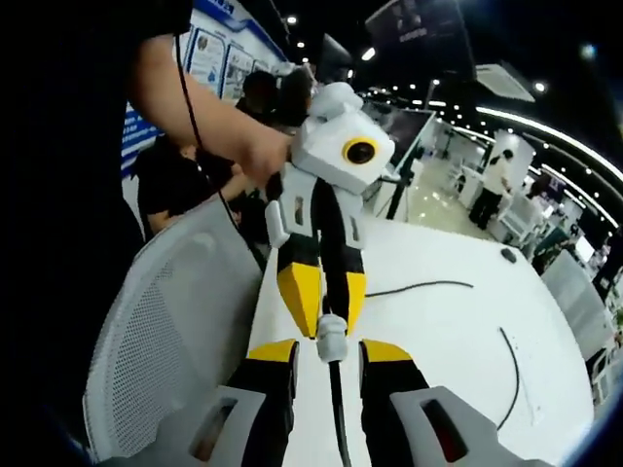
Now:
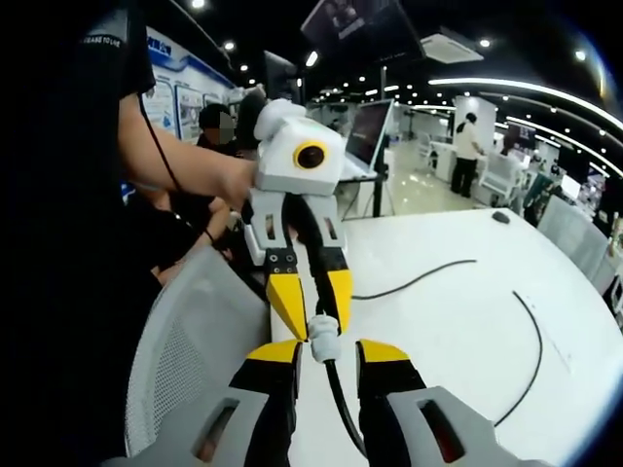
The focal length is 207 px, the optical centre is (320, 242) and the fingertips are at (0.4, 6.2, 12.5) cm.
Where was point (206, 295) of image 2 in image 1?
[205, 250]
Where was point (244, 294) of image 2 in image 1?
[244, 258]
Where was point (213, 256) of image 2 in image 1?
[220, 213]
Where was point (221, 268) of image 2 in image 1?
[226, 227]
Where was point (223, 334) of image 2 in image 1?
[212, 289]
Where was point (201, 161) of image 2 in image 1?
[233, 123]
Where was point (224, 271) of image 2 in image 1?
[228, 232]
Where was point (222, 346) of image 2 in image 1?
[208, 303]
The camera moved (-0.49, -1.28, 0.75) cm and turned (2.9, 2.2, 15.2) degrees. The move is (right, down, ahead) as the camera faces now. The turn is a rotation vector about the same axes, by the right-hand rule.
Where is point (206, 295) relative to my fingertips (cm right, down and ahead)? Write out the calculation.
In image 1: (205, 250)
Lens distortion: too large to triangulate
Estimated depth: about 26.8 cm
Right of the camera: about -17.0 cm
Down from the camera: about 7.9 cm
Offset = (right, down, depth) - fingertips = (-17.0, 7.9, 26.8) - (0.4, 6.2, 12.5) = (-17.4, 1.7, 14.3) cm
Would closing now pinch that exact spot? no
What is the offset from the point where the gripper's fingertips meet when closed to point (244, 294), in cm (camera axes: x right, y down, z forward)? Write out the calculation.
In image 1: (244, 258)
Lens distortion: small
Without the rotation = (244, 258) rotated by (-2.9, -2.2, -15.2) degrees = (243, 290)
Parallax in y = 290 - 294 = -4 px, too small to triangulate
Estimated depth: about 35.0 cm
Right of the camera: about -13.8 cm
Down from the camera: about 9.4 cm
Offset = (right, down, depth) - fingertips = (-13.8, 9.4, 35.0) - (0.4, 6.2, 12.5) = (-14.2, 3.2, 22.5) cm
Would closing now pinch that exact spot? no
